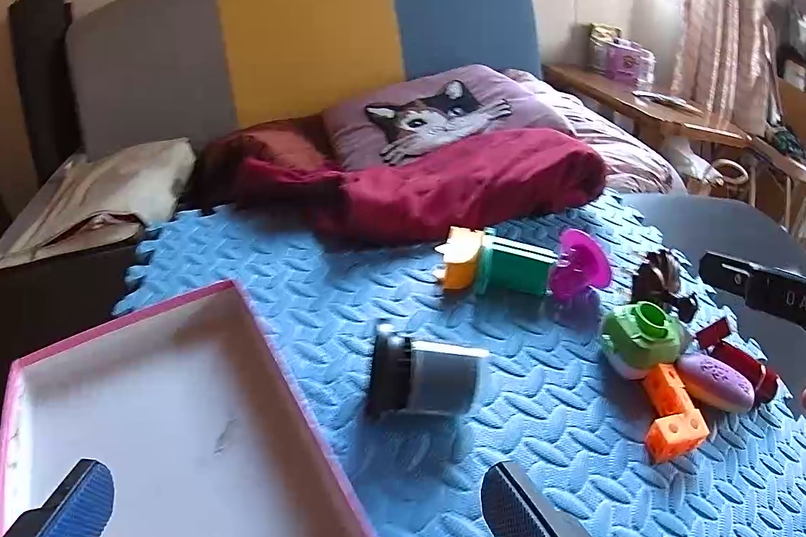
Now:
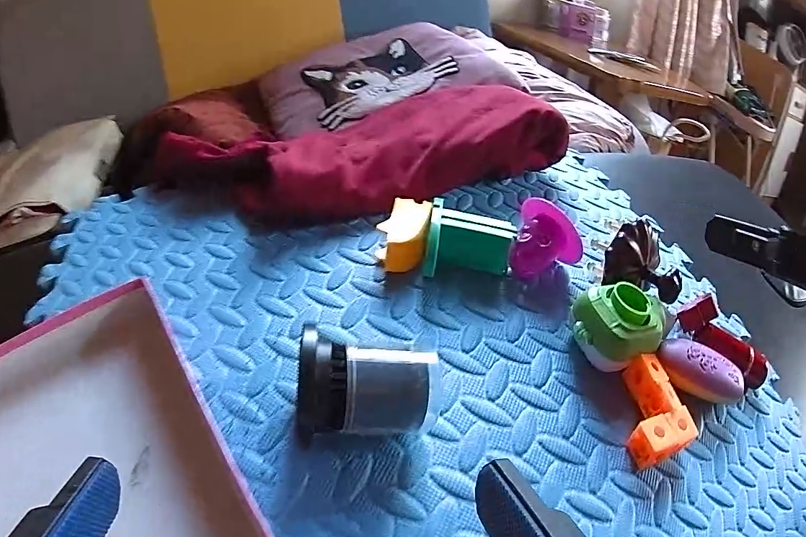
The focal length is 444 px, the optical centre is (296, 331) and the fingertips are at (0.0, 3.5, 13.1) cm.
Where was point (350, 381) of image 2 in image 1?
[414, 366]
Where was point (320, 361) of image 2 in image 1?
[391, 348]
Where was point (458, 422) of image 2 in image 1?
[501, 413]
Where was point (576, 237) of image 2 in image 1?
[608, 265]
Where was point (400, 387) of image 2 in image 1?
[455, 375]
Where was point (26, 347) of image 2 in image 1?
[120, 330]
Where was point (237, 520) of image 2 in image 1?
[311, 482]
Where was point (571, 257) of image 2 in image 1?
[602, 283]
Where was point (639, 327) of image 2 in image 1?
[657, 339]
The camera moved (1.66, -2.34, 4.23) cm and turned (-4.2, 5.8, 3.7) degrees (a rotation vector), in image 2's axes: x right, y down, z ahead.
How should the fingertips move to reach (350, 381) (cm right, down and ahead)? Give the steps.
In image 1: (414, 366)
Lens distortion: small
Without the rotation = (414, 366) rotated by (4.2, -5.8, -3.7) degrees = (368, 327)
Shift in y = 327 − 381 = -54 px
Pixels from centre = 327 − 331 = -4 px
Depth = (focal length × move down − pixels from centre × move ahead) ÷ shift = (444 × (-2.34) − (-4) × 4.23) ÷ (-54) = (-1038.96 − (-16.92)) ÷ (-54) = -1022.04 ÷ (-54) = 18.9 cm
Right of the camera = (x − centre x) × depth ÷ focal length = (350 − 296) × 18.9 ÷ 444 = 2.3 cm
Down from the camera = (y − centre y) × depth ÷ focal length = (381 − 331) × 18.9 ÷ 444 = 2.1 cm
Offset = (right, down, depth) − fingertips = (2.3, 2.1, 18.9) − (0.0, 3.5, 13.1) = (2.3, -1.4, 5.8) cm
If I closed now, would that point be between the fingertips? no
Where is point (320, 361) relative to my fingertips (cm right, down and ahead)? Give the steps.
In image 1: (391, 348)
Lens distortion: small
Without the rotation = (391, 348) rotated by (4.2, -5.8, -3.7) degrees = (345, 311)
Shift in y = 311 − 361 = -50 px
Pixels from centre = 311 − 331 = -20 px
Depth = (focal length × move down − pixels from centre × move ahead) ÷ shift = (444 × (-2.34) − (-20) × 4.23) ÷ (-50) = (-1038.96 − (-84.6)) ÷ (-50) = -954.36 ÷ (-50) = 19.1 cm
Right of the camera = (x − centre x) × depth ÷ focal length = (320 − 296) × 19.1 ÷ 444 = 1.0 cm
Down from the camera = (y − centre y) × depth ÷ focal length = (361 − 331) × 19.1 ÷ 444 = 1.3 cm
Offset = (right, down, depth) − fingertips = (1.0, 1.3, 19.1) − (0.0, 3.5, 13.1) = (1.0, -2.2, 6.0) cm
If I closed now, would that point be between the fingertips? no
